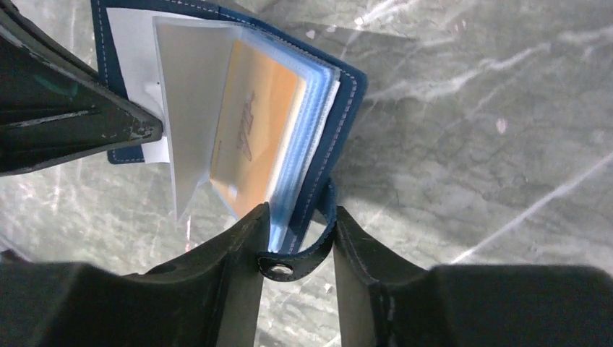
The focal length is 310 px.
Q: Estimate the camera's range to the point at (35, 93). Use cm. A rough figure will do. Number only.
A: 14
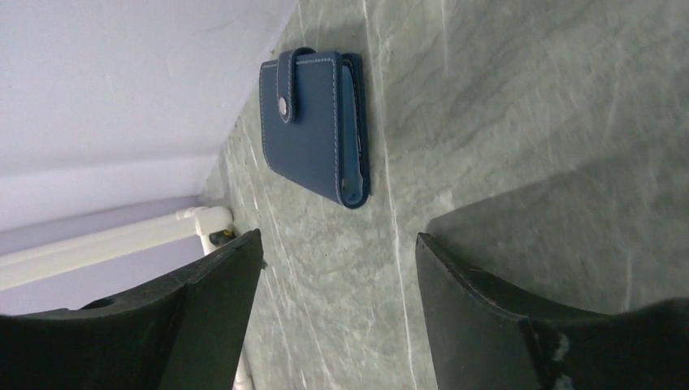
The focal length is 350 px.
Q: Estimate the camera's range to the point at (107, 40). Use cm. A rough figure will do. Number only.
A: 20
